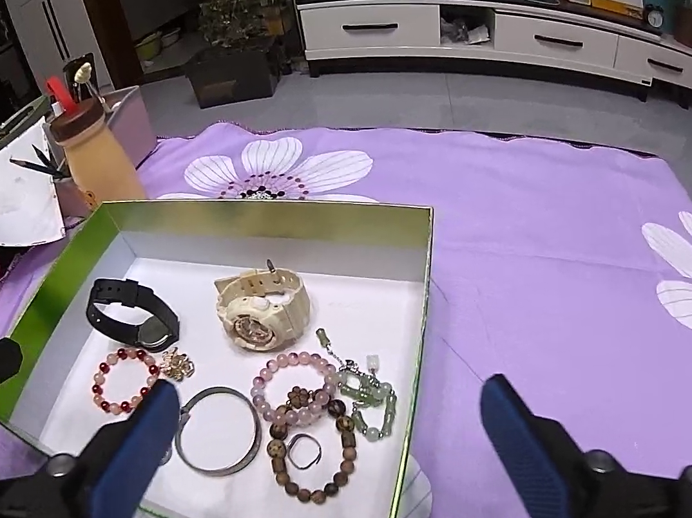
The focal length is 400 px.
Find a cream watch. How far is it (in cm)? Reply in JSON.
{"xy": [258, 322], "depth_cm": 25.6}
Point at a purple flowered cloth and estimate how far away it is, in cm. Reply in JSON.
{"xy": [580, 276], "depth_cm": 27.8}
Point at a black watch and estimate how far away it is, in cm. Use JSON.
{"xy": [161, 331], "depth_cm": 28.7}
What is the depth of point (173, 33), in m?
2.821
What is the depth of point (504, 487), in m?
0.189
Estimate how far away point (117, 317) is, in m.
0.309
